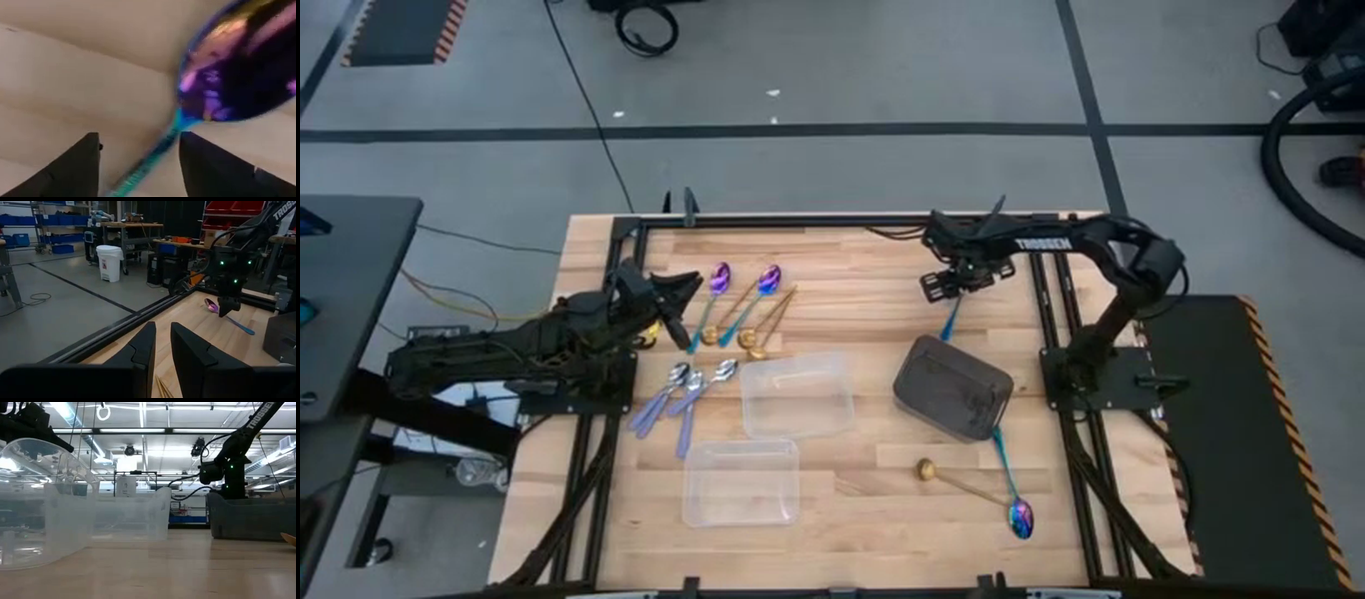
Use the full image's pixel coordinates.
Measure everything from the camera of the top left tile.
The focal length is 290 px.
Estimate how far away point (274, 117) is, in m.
0.14
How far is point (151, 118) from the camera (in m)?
0.13
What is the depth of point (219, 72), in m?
0.11
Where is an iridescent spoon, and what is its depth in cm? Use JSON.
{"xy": [276, 42], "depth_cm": 9.7}
